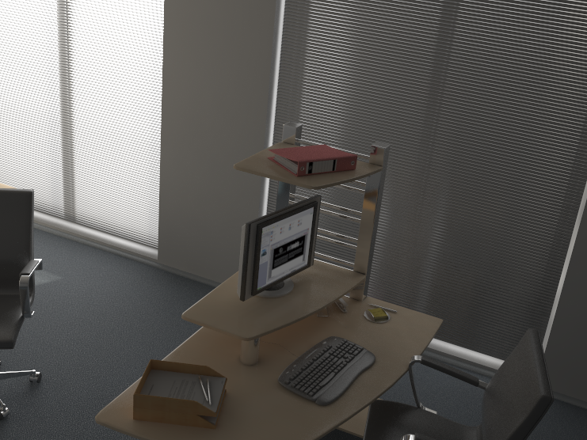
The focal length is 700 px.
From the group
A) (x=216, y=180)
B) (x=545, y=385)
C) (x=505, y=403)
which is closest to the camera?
(x=545, y=385)

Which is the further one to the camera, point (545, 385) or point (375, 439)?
point (375, 439)

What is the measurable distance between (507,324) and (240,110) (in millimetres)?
2174

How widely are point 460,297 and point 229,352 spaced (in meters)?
1.85

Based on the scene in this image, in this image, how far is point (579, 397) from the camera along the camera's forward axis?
13.7ft

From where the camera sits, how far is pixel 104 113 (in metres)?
5.16

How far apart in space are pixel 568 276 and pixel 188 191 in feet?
8.44

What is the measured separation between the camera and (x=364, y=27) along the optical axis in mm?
4107

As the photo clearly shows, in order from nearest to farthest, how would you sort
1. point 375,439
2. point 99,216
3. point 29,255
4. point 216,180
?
point 375,439 → point 29,255 → point 216,180 → point 99,216

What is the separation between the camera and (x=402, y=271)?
14.8 ft

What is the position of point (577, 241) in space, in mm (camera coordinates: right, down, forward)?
(1603, 123, 3879)

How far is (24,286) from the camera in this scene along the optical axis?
344 centimetres

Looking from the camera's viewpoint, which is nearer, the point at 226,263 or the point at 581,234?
the point at 581,234

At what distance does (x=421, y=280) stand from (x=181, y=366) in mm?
2090

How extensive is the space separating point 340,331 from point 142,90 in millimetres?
2494

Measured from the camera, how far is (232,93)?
456 cm

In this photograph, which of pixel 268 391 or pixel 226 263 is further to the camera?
pixel 226 263

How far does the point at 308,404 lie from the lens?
282 centimetres

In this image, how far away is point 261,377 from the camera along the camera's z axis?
9.70 feet

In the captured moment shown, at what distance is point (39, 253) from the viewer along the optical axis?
533cm

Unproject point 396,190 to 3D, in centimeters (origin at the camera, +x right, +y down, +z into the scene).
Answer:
(64, -19, 435)

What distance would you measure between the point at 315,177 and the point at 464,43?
4.64ft

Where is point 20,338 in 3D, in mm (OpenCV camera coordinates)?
(-1632, 710, 4328)
